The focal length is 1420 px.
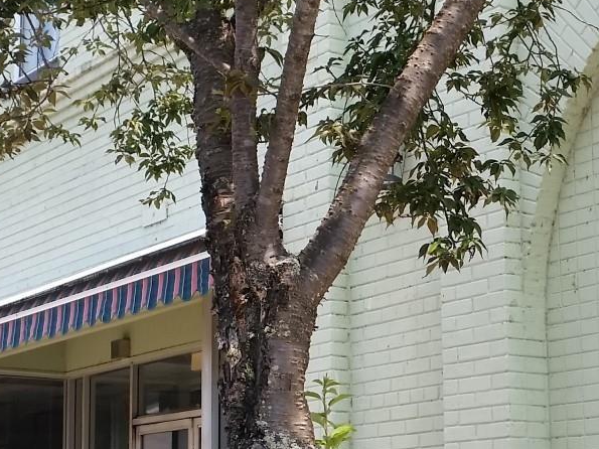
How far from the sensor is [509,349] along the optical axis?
6.61 metres

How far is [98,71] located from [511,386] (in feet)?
16.5

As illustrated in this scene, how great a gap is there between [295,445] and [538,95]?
137 inches

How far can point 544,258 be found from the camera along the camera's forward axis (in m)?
6.81

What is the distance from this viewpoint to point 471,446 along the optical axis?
674 centimetres

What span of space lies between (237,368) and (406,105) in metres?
0.96

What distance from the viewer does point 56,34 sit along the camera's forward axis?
1188 centimetres

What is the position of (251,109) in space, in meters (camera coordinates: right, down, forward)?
(-0.15, -0.37, 4.66)

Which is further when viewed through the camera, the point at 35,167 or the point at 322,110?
the point at 35,167

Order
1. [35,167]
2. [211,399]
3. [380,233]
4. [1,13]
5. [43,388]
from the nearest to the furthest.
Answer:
1. [1,13]
2. [380,233]
3. [211,399]
4. [35,167]
5. [43,388]

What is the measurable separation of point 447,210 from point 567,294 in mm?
1539

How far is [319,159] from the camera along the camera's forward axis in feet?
26.6

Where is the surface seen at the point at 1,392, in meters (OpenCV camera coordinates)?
(-2.80, 1.58, 13.53)

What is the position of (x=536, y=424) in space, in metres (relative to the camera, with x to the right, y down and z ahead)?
(1.12, 0.94, 6.62)

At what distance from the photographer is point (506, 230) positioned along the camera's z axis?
6.72 meters

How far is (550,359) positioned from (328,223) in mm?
2918

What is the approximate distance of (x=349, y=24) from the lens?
323 inches

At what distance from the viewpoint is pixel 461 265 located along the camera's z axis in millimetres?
5867

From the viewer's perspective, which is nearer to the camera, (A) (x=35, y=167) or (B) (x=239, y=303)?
(B) (x=239, y=303)

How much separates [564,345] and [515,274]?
1.35 feet

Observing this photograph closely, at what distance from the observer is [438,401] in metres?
7.14

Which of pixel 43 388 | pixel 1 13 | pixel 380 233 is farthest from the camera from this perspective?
pixel 43 388

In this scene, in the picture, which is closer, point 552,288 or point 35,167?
point 552,288
